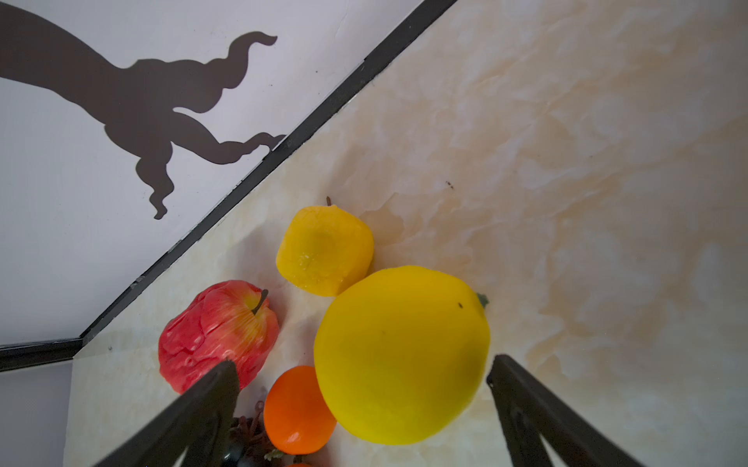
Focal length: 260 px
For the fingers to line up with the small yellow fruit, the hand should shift 1 in to the left.
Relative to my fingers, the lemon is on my right.
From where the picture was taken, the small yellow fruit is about 5 in away.
